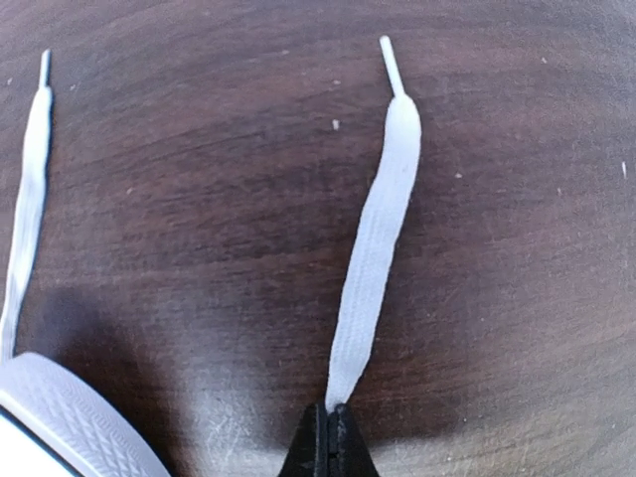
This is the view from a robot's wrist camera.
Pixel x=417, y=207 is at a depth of 9.1 centimetres.
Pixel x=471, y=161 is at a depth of 9.0 centimetres.
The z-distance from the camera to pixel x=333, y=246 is 9.2 centimetres.
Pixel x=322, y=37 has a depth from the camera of 9.0 centimetres.
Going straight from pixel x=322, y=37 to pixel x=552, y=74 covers 7.9 centimetres.
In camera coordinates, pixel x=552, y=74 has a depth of 8.8 centimetres.
